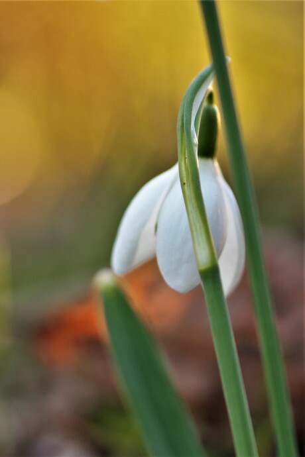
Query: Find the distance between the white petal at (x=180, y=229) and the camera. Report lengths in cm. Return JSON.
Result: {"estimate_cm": 12.3}
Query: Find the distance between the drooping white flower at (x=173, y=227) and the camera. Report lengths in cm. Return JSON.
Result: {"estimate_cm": 12.4}
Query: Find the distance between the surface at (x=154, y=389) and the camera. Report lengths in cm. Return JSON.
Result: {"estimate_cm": 18.3}
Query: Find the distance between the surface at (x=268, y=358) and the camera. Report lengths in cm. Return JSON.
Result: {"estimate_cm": 14.3}
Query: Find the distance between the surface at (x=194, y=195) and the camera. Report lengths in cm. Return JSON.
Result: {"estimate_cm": 11.1}
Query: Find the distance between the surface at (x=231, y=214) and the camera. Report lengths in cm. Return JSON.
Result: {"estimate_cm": 13.1}
